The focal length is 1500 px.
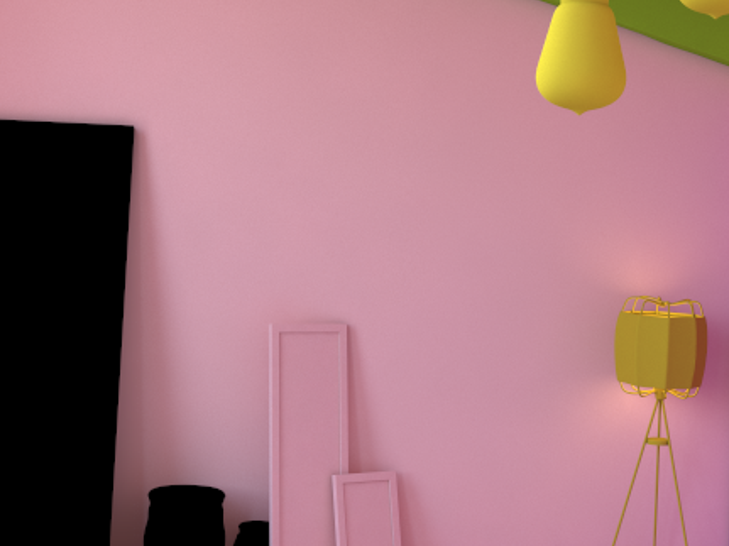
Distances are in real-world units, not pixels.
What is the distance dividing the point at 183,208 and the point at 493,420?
6.21ft

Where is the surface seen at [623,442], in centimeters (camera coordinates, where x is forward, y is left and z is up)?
(776, -134, -87)

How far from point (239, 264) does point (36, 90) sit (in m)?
1.30

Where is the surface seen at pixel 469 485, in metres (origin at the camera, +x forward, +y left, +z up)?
(7.68, -0.53, -1.08)

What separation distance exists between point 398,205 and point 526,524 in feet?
5.78

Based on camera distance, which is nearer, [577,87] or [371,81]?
[577,87]

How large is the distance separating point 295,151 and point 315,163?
0.12 meters

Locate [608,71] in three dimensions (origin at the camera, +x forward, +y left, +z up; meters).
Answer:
(1.63, -0.27, 0.22)

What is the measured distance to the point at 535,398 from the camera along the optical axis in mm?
7694

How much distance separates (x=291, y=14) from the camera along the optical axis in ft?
24.4

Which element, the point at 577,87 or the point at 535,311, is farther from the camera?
the point at 535,311

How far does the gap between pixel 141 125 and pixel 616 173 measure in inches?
95.4

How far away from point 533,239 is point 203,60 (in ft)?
6.21

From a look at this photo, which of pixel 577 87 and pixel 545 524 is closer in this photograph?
pixel 577 87

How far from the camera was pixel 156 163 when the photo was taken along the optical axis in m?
7.38

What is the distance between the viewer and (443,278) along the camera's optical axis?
24.9 feet

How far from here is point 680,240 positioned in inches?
305

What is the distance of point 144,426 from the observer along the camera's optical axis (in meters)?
7.45

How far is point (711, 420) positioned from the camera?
7819 millimetres

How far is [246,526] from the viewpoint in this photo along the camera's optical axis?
745cm

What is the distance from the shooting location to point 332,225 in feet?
24.6
